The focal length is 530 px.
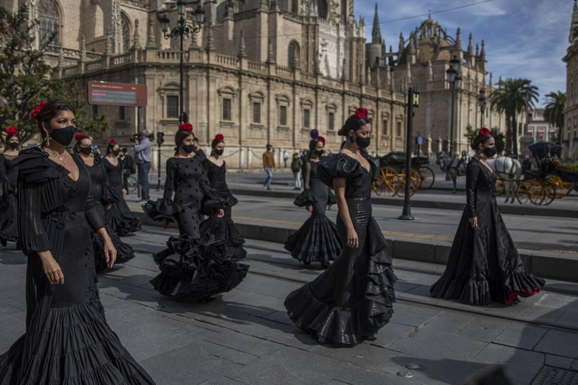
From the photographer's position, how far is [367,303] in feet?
15.2

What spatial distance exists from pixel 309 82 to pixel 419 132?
1300 inches

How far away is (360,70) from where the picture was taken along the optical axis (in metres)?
63.9

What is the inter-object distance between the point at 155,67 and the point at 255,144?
9.60 m

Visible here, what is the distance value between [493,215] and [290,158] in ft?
130

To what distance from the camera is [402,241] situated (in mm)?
8896

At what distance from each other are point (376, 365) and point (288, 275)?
134 inches

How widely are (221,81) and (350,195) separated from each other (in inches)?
1418

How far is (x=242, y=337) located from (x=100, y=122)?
25396 mm

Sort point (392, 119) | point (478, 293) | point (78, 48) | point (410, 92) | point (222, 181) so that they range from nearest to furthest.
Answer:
point (478, 293) < point (222, 181) < point (410, 92) < point (78, 48) < point (392, 119)

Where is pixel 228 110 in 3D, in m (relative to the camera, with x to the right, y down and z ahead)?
(-4.62, -6.21, 40.18)

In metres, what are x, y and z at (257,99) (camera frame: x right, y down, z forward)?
(-2.55, -7.46, 42.36)

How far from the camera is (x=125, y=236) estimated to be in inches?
419

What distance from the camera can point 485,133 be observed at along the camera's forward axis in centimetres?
621

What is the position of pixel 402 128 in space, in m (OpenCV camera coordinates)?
(13.23, -7.49, 61.92)

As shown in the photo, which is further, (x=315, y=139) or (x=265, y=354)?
(x=315, y=139)

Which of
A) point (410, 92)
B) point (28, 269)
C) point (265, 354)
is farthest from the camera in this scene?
point (410, 92)

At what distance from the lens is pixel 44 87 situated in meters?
26.6

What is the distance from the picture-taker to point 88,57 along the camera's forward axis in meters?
45.2

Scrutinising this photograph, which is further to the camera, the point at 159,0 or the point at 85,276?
the point at 159,0

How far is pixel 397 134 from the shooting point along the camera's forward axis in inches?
2399

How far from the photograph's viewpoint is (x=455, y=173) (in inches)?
832

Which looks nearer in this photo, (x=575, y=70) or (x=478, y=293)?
(x=478, y=293)
